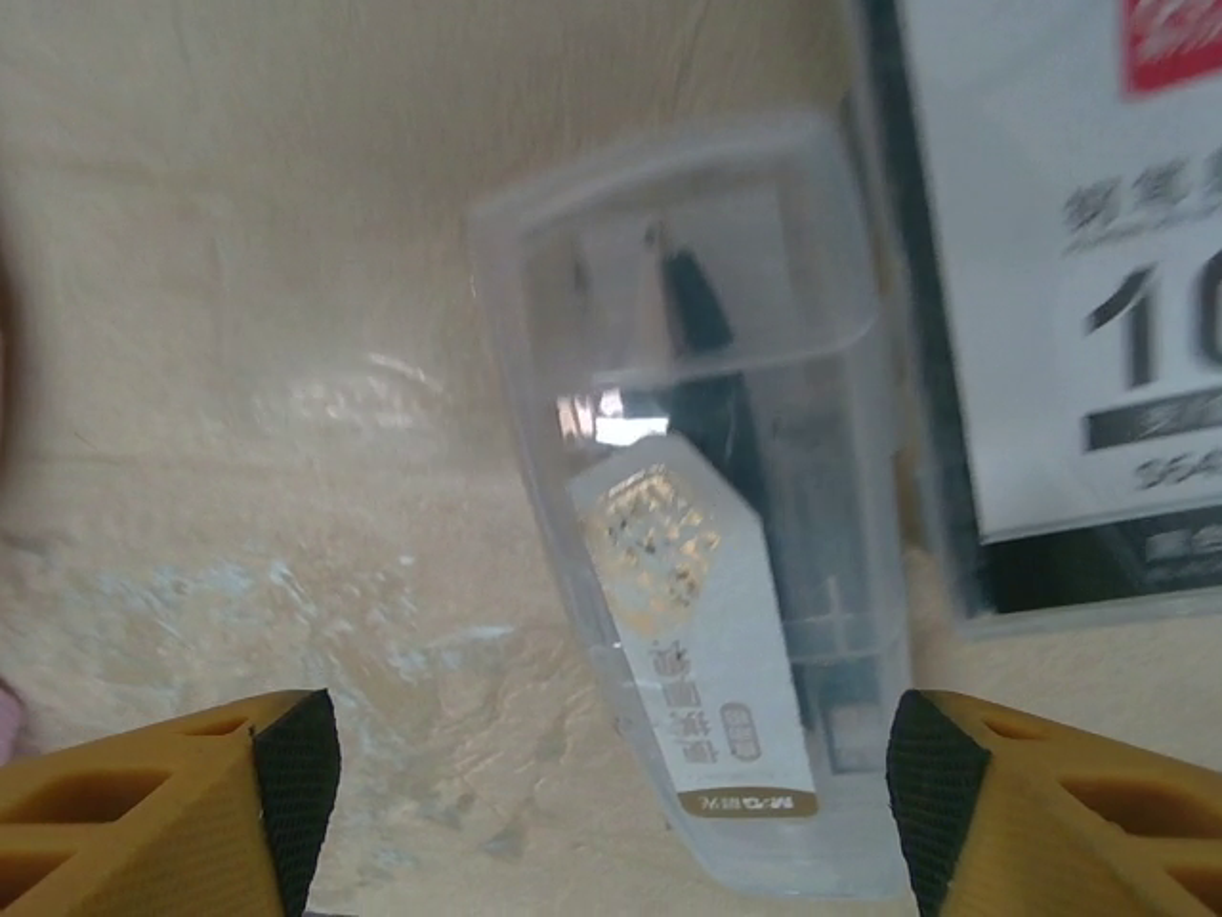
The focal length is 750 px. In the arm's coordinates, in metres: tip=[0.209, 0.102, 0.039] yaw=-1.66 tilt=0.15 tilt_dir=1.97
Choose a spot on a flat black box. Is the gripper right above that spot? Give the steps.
Flat black box: pixel (1070, 287)
Going straight down, the gripper lands at: (647, 579)
Gap right in the image ~ 0.045 m
Gap up in the image ~ 0.054 m
Image right, in the arm's axes = (cos(yaw), sin(yaw)) = (cos(-1.66), sin(-1.66)) = (-0.089, -0.996)
Image up, in the arm's axes = (-sin(yaw), cos(yaw)) = (0.996, -0.089)
Move = gap right * image right + gap up * image up = 0.045 * (-0.089, -0.996) + 0.054 * (0.996, -0.089) = (0.050, -0.050) m
Target = tip + move = (0.209, 0.102) + (0.050, -0.050) = (0.259, 0.052) m
Length of the move = sqrt(0.050**2 + (-0.050)**2) = 0.071 m
Lined up (within 0.02 m)? 0.071 >= 0.02, so no
